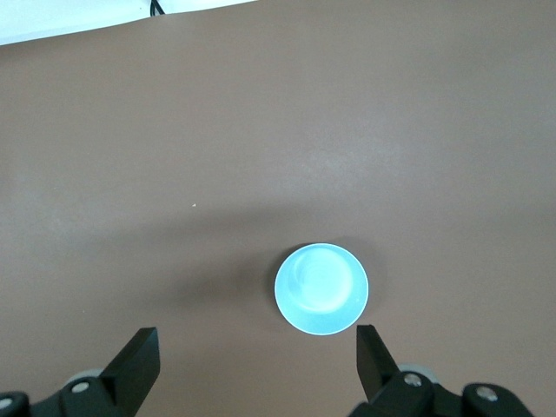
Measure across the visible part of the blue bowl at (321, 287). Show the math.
True size ≈ 12.4 cm
Edges: (274, 289), (368, 289)
Size in the image = 368 − 274 = 94 px
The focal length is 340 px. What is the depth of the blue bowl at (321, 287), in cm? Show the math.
Depth = focal length × true size / size in the image = 340 × 12.4 / 94 = 44.9 cm
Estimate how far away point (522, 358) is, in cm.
46.7
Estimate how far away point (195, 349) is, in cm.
48.2
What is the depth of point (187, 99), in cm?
46.8
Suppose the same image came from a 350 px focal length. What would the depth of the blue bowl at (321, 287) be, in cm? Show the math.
Depth = focal length × true size / size in the image = 350 × 12.4 / 94 = 46.2 cm
